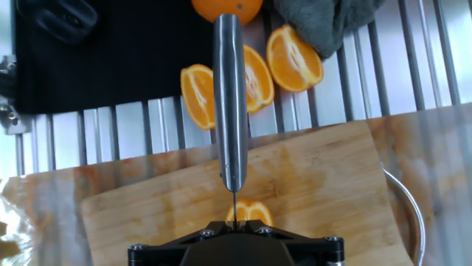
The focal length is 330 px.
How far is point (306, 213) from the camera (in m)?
0.364
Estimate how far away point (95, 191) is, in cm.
39.8
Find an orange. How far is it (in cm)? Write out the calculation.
Location: (293, 60)
Edge pixels: (277, 30), (306, 88)
Size in the image = √((306 - 277)² + (88 - 30)²) = 65 px
True size ≈ 7.2 cm
Distance from the camera = focal length · true size / size in the image = 330 · 7.2 / 65 = 36.6 cm
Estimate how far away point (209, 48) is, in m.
0.403
